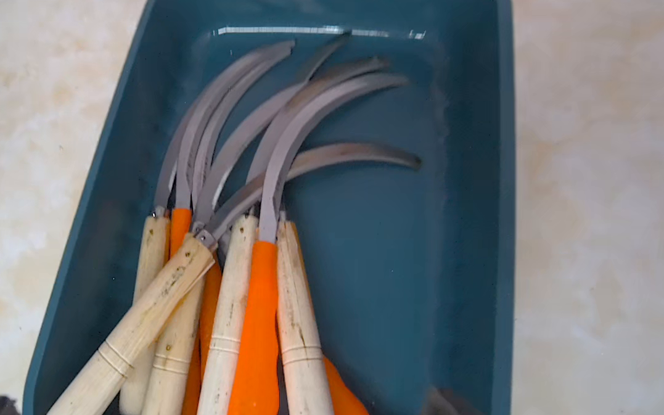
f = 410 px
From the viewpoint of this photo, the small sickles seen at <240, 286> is 26.5 cm away.
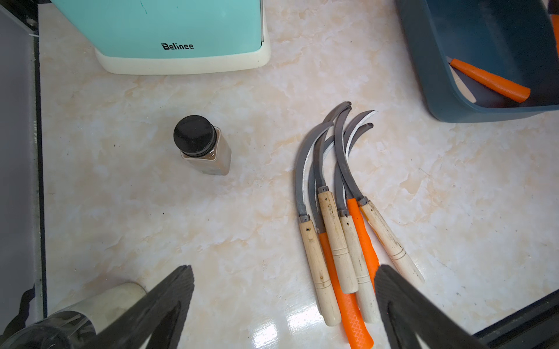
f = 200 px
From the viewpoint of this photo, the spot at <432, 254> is 30.6 cm away.
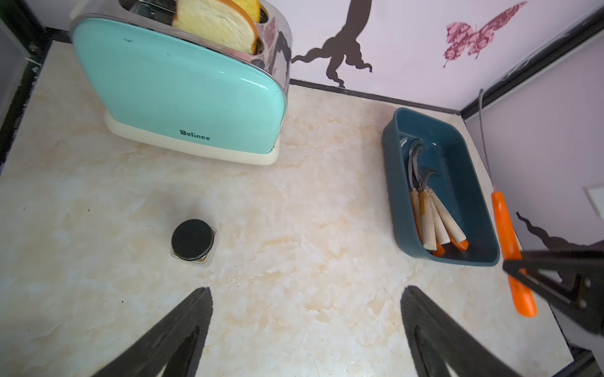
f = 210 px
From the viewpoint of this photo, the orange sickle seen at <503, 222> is 26.8 cm away.
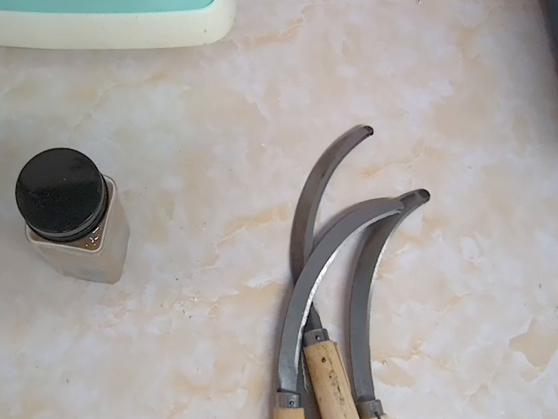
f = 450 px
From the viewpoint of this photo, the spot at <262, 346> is 30.3 cm away.
